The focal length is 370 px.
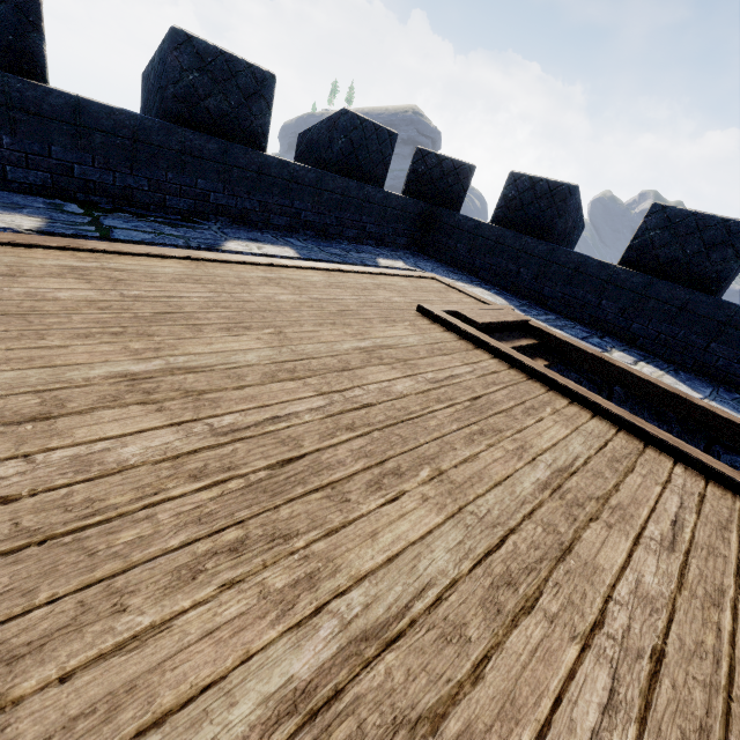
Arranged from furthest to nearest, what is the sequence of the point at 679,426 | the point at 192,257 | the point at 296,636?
the point at 679,426 > the point at 192,257 > the point at 296,636

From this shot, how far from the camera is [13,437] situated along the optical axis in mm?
1275

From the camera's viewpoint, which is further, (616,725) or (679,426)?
(679,426)

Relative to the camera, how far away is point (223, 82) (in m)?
4.77

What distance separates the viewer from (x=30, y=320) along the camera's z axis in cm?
190

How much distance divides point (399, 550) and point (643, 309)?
607 cm

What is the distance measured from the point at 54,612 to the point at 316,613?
2.09 feet

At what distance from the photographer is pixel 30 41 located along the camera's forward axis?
360cm

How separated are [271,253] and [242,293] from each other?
64.2 inches

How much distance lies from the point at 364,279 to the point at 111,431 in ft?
12.2

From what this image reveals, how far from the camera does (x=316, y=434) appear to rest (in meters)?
1.75

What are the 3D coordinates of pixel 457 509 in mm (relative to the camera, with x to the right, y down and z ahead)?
(376, 599, 1592)

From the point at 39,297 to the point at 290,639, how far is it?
7.70 ft

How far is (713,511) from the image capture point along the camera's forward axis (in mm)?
2145

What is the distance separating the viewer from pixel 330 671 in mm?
940

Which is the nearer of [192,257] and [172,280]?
[172,280]

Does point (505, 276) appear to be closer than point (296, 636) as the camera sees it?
No

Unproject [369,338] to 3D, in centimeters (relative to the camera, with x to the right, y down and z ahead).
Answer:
(0, -26, 301)

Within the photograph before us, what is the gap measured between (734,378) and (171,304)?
675 cm

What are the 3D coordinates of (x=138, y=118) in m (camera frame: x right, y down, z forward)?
(-2.63, -2.86, 4.20)

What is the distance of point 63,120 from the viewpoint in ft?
12.6

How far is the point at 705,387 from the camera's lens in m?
4.75

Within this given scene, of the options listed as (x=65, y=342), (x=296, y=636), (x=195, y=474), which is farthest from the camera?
(x=65, y=342)
